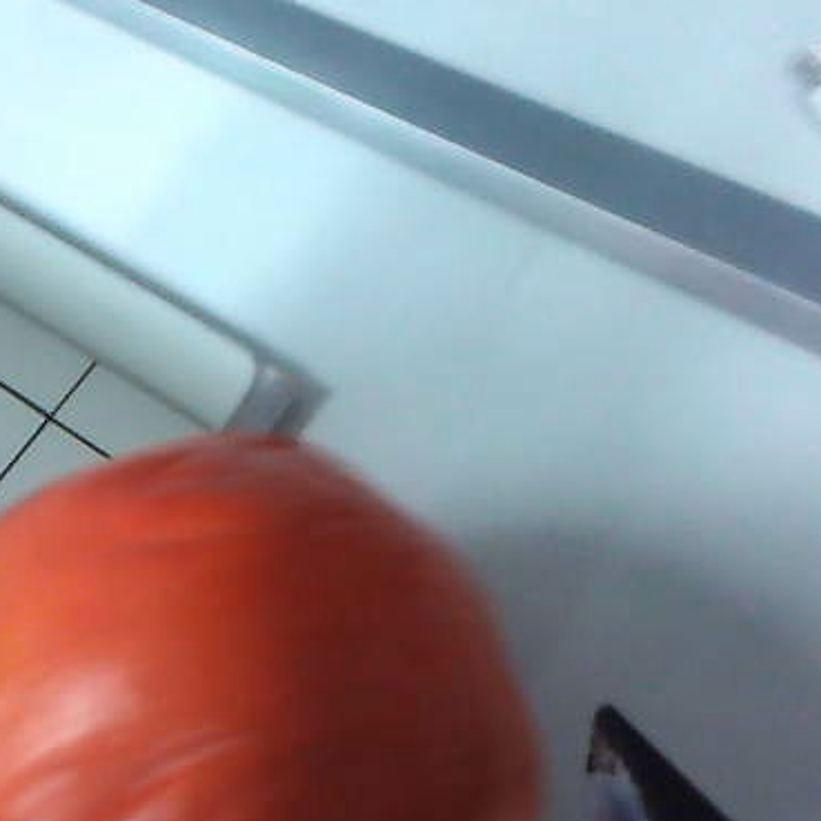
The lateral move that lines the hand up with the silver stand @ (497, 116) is 4.7 centimetres right.
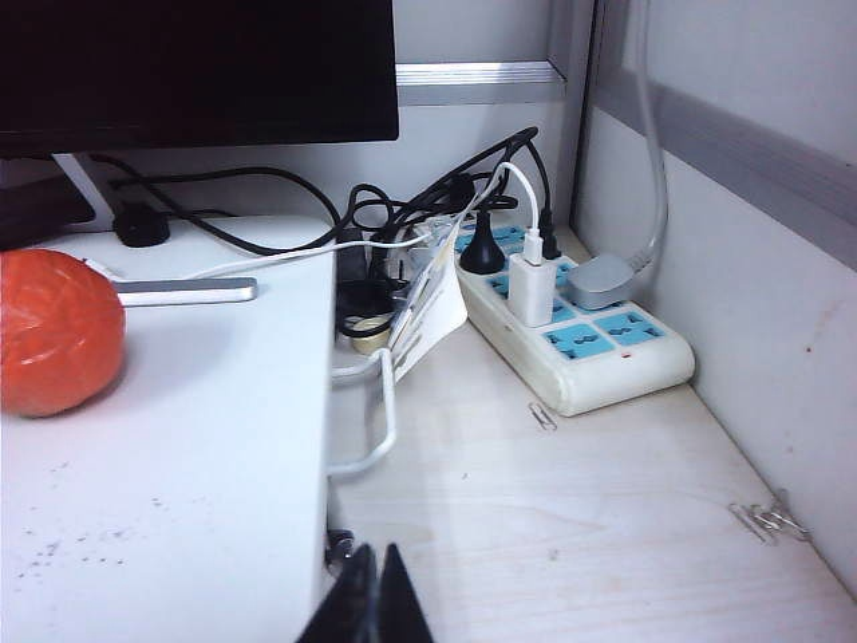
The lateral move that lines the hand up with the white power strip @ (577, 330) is 9.9 centimetres right.
